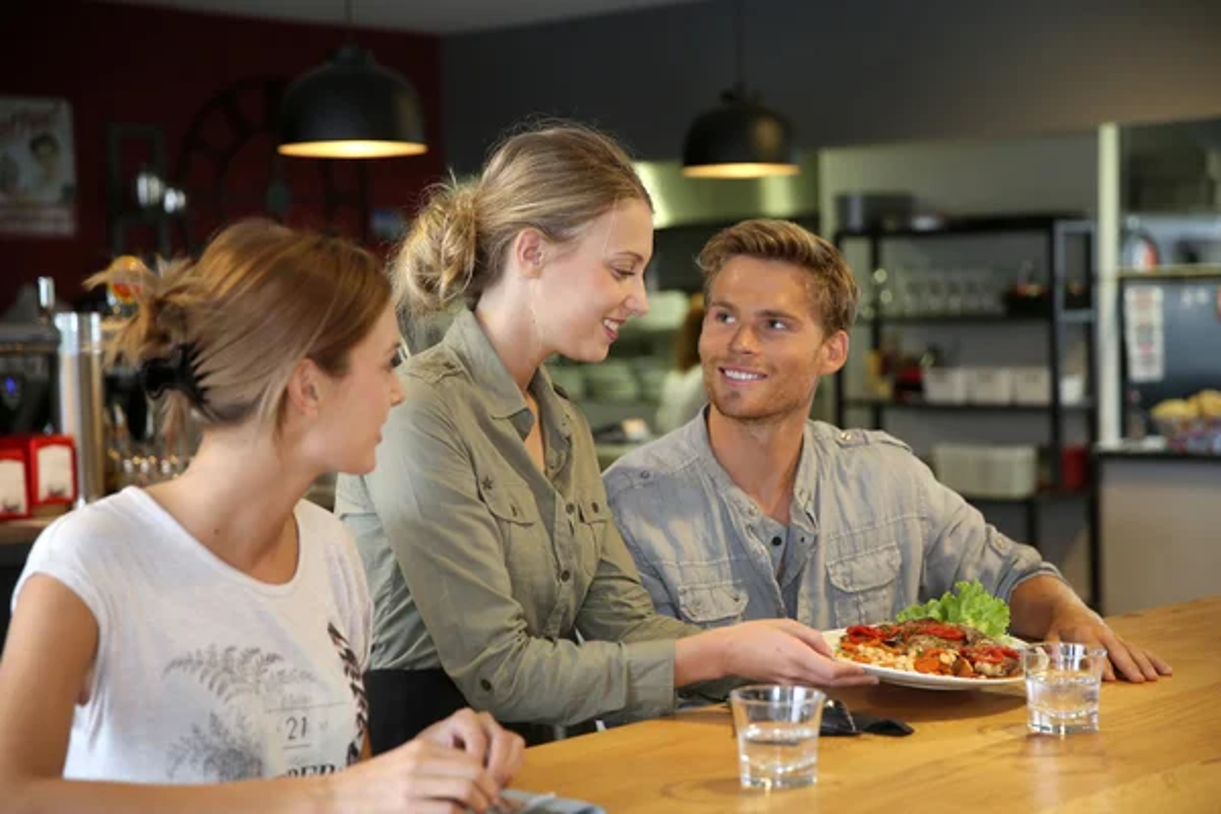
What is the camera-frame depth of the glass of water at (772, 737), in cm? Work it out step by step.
Edge pixels: (777, 684), (777, 790)
Actual span parallel to the image plane ~ 11.3 cm
Span in the image = 790 - 684 = 106 px
Focal length ~ 1680 px
Depth = focal length * actual span / span in the image = 1680 * 11.3 / 106 = 179.1 cm
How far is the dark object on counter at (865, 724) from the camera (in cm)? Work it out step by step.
Edge pixels: (819, 728), (913, 729)
Actual span parallel to the image plane ~ 11.6 cm
Span in the image = sqrt((913 - 819)**2 + (729 - 728)**2) = 94 px
Depth = focal length * actual span / span in the image = 1680 * 11.6 / 94 = 207.3 cm
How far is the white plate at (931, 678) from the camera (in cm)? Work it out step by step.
Edge pixels: (821, 634), (1020, 683)
Actual span parallel to the image plane ~ 26.4 cm
Span in the image = sqrt((1020 - 821)**2 + (683 - 634)**2) = 205 px
Depth = focal length * actual span / span in the image = 1680 * 26.4 / 205 = 216.4 cm
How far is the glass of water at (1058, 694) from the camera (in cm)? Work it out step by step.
Edge pixels: (1060, 642), (1060, 736)
Actual span parallel to the image plane ~ 11.6 cm
Span in the image = 736 - 642 = 94 px
Depth = focal length * actual span / span in the image = 1680 * 11.6 / 94 = 207.3 cm
